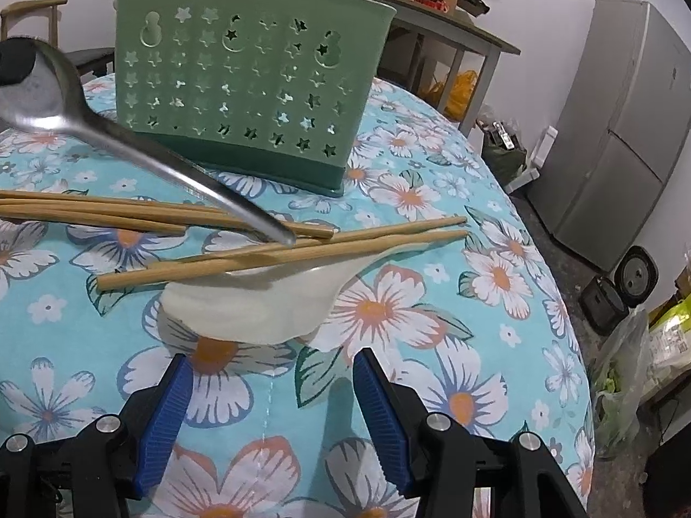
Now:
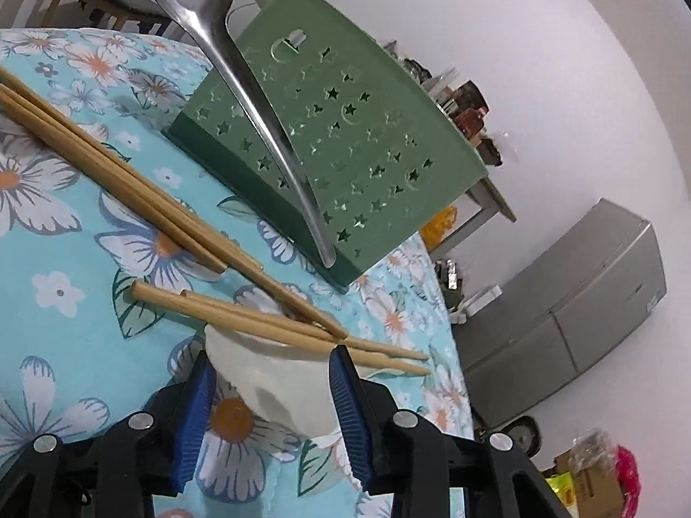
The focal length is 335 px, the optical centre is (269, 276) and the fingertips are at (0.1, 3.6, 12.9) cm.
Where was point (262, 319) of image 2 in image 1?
[229, 256]
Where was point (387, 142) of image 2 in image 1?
[280, 43]
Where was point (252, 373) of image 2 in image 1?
[225, 306]
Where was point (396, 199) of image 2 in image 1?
[325, 85]
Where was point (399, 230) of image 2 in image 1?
[349, 110]
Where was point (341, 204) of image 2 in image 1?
[281, 118]
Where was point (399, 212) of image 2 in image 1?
[336, 95]
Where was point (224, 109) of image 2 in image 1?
[143, 107]
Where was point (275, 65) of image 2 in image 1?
[153, 50]
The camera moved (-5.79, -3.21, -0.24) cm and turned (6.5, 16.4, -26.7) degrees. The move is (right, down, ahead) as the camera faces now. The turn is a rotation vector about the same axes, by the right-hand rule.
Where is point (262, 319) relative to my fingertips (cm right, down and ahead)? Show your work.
Match in image 1: (229, 256)
Lens distortion: small
Without the rotation = (229, 256) rotated by (-6.5, -16.4, 26.7) degrees = (135, 253)
Disparity in x = 135 - 262 = -127 px
Pixels from centre = 135 - 269 = -134 px
Depth = (focal length * move right - pixels from centre * move ahead) / disparity = (335 * (-5.79) - (-134) * (-0.24)) / (-127) = (-1939.65 - 32.16) / (-127) = -1971.81 / (-127) = 15.5 cm
Right of the camera = (x - centre x) * depth / focal length = (262 - 269) * 15.5 / 335 = -0.3 cm
Down from the camera = (y - centre y) * depth / focal length = (319 - 276) * 15.5 / 335 = 2.0 cm
From the fingertips = (right, down, depth) - fingertips = (-0.3, 2.0, 15.5) - (0.1, 3.6, 12.9) = (-0.4, -1.6, 2.6) cm
Between the fingers? no
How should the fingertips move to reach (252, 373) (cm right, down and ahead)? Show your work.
Match in image 1: (225, 306)
Lens distortion: small
Without the rotation = (225, 306) rotated by (-6.5, -16.4, 26.7) degrees = (103, 299)
Disparity in x = 103 - 252 = -149 px
Pixels from centre = 103 - 269 = -166 px
Depth = (focal length * move right - pixels from centre * move ahead) / disparity = (335 * (-5.79) - (-166) * (-0.24)) / (-149) = (-1939.65 - 39.84) / (-149) = -1979.49 / (-149) = 13.3 cm
Right of the camera ≈ -0.7 cm
Down from the camera ≈ 4.0 cm
From the fingertips = (right, down, depth) - fingertips = (-0.7, 4.0, 13.3) - (0.1, 3.6, 12.9) = (-0.8, 0.4, 0.4) cm
Between the fingers? yes
